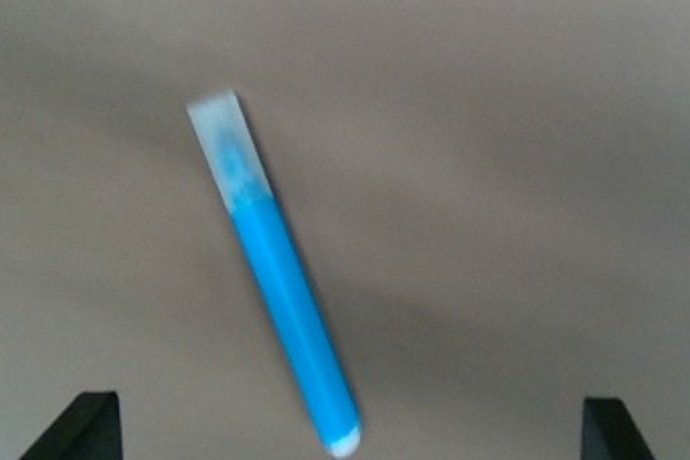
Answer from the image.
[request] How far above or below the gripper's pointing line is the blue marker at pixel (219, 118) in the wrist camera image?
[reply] The blue marker at pixel (219, 118) is 5.4 centimeters up.
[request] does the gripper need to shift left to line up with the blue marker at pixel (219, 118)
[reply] yes
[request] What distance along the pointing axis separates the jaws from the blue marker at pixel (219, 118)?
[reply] Still 8.8 centimeters.
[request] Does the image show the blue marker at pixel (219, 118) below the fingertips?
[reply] No.
